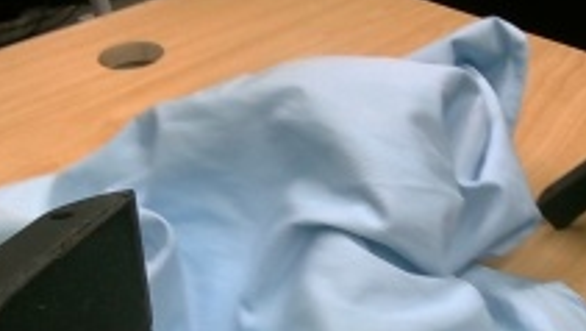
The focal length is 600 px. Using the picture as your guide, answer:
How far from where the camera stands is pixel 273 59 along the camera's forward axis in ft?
1.603

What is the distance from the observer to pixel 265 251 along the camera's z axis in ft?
0.738

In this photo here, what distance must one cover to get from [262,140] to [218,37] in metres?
0.305

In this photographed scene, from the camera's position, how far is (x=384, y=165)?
0.678ft

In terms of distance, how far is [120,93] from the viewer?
0.452 m

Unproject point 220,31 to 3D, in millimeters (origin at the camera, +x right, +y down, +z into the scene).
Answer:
(-60, -114, 532)

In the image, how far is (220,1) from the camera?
58.6 cm

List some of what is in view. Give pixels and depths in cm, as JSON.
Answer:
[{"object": "cloth", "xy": [345, 262], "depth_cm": 19.8}]

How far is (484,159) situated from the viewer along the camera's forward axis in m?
0.249

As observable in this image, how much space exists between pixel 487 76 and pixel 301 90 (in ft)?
0.430

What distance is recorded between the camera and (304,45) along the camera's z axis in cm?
50.5

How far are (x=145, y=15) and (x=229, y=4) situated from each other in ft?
0.246

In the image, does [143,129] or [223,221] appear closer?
[223,221]

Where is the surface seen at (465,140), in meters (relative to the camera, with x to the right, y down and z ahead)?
(0.074, -0.011, 0.252)

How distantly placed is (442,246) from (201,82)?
29.3cm

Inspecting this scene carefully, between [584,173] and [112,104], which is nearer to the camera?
[584,173]

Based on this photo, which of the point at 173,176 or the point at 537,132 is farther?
the point at 537,132

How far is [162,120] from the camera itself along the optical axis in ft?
0.847
